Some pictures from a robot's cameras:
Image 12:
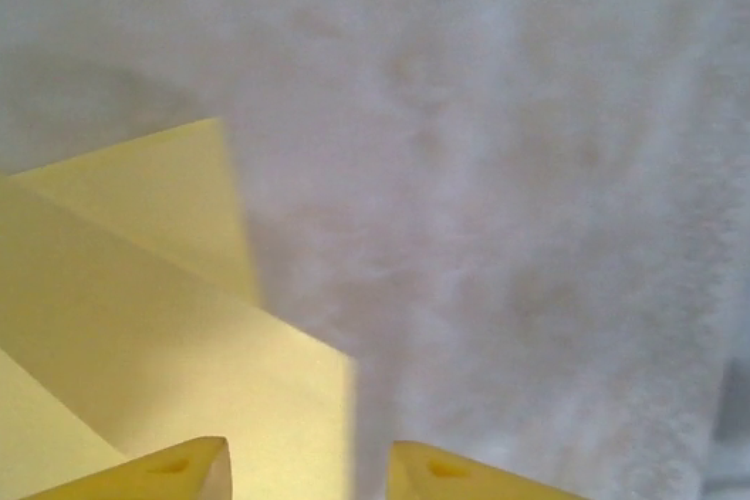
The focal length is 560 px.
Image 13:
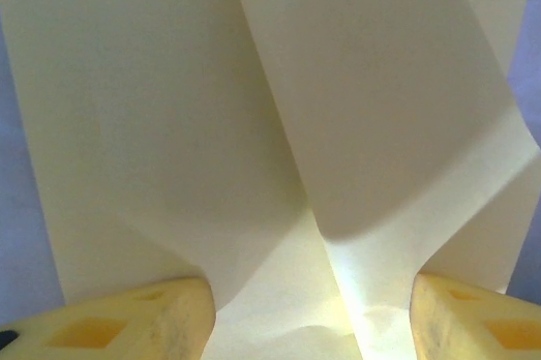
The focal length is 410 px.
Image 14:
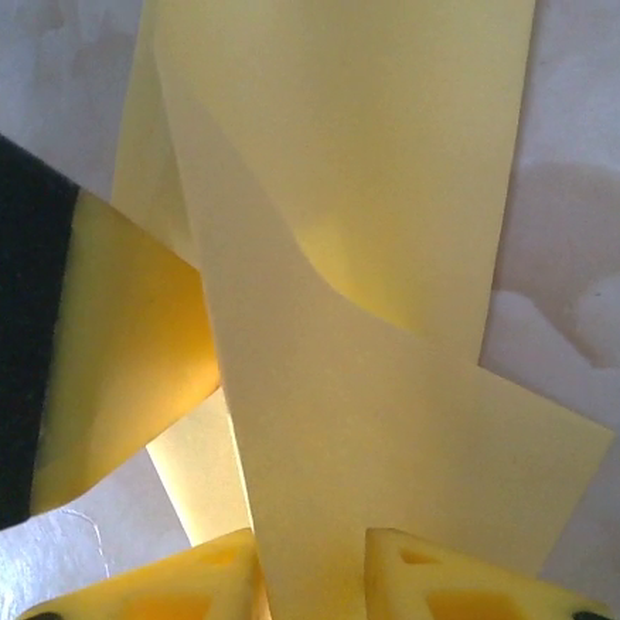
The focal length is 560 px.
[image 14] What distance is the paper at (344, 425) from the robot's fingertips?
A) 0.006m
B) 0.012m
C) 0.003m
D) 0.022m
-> D
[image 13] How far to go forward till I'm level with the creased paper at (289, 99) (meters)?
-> 0.007m.
